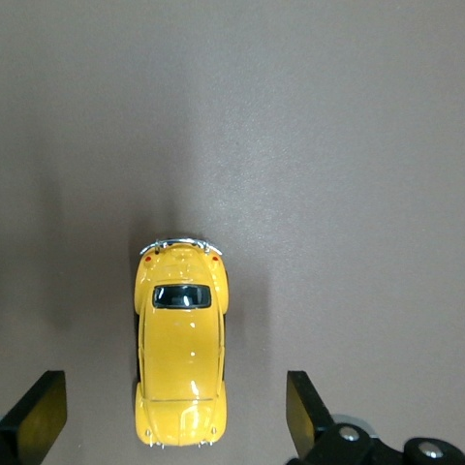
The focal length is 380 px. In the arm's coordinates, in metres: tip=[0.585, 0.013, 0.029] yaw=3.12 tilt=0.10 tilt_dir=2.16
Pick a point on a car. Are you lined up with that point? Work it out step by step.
Car: at (179, 349)
Spot straight below the gripper: (177, 377)
Offset right in the image ≈ 0.001 m
Offset up in the image ≈ 0.013 m
Image right, in the arm's axes = (cos(yaw), sin(yaw)) = (cos(3.12), sin(3.12)) = (-1.000, 0.022)
Image up, in the arm's axes = (-sin(yaw), cos(yaw)) = (-0.022, -1.000)
Move = offset right × image right + offset up × image up = 0.001 × (-1.000, 0.022) + 0.013 × (-0.022, -1.000) = (-0.001, -0.013) m
Target = tip + move = (0.585, 0.013) + (-0.001, -0.013) = (0.584, 0.000) m
Distance to move = √((-0.001)² + (-0.013)²) = 0.013 m
Lined up (within 0.02 m)? 0.013 < 0.02, so yes
